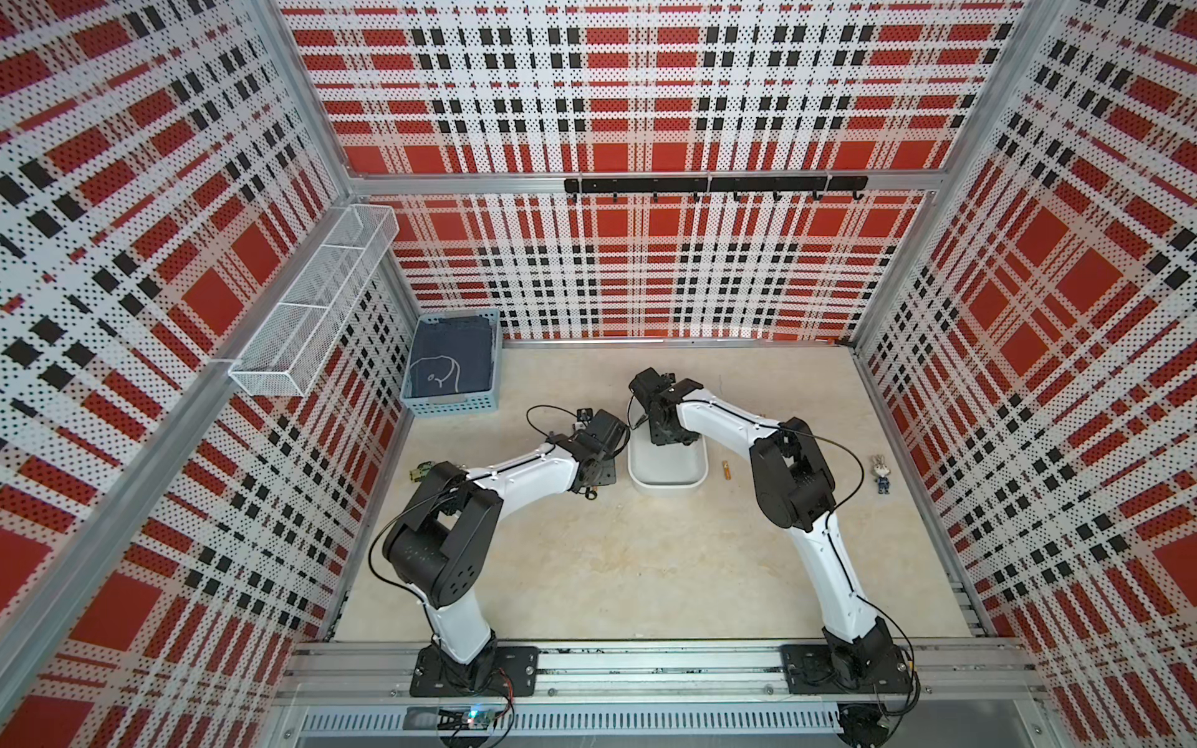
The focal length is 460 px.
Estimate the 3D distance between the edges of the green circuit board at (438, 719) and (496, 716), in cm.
11.5
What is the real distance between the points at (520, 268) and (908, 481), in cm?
101.1
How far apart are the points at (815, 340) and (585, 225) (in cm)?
70.8
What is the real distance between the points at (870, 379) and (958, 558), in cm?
47.0
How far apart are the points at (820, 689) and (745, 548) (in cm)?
24.5
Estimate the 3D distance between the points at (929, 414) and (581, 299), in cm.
85.7
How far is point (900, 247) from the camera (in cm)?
104.9
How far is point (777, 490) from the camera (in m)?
0.592
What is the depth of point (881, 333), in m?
1.189
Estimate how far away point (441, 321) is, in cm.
119.9
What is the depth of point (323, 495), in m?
0.856
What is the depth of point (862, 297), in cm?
117.2
